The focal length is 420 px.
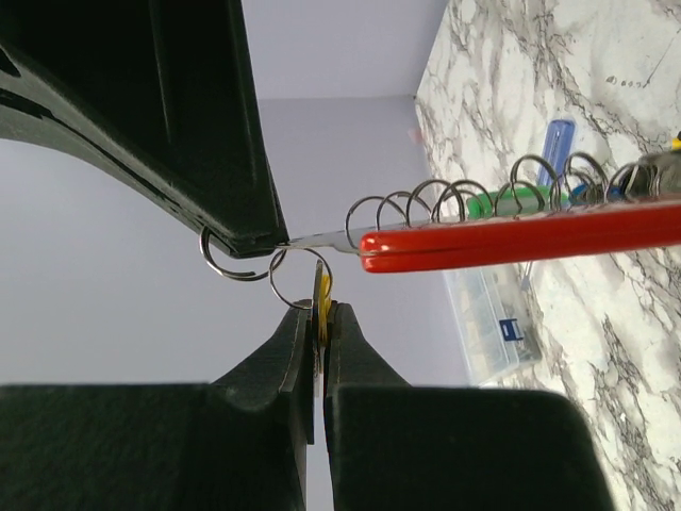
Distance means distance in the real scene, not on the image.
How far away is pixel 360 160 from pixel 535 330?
0.479 m

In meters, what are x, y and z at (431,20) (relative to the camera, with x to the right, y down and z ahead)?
(0.155, -0.426, 0.734)

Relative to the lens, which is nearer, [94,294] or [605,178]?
[605,178]

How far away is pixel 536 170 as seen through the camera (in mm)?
472

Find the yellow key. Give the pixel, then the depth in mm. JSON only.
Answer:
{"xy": [319, 290], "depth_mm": 123}

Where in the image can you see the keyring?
(229,256)

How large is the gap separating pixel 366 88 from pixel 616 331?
0.682m

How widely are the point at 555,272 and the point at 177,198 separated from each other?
1.453ft

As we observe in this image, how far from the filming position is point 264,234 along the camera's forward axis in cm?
11.0

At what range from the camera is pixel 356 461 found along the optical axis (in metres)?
0.031

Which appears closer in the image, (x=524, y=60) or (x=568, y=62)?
(x=568, y=62)

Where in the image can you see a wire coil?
(458, 200)

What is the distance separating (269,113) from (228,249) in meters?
0.799

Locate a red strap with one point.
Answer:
[511, 238]

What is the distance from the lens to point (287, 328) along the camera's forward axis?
11.6 centimetres

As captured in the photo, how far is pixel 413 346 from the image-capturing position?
2.315ft

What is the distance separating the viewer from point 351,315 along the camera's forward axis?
128mm

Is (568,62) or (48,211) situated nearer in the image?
(568,62)

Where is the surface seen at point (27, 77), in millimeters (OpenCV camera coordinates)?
(-82, -48, 107)

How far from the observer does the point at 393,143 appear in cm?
85.7

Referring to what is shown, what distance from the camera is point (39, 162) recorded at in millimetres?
762
